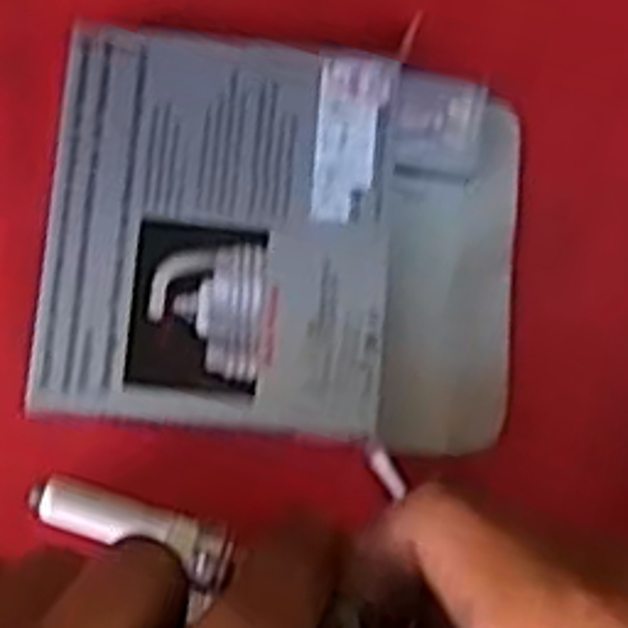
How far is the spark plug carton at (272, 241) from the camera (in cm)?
37.0
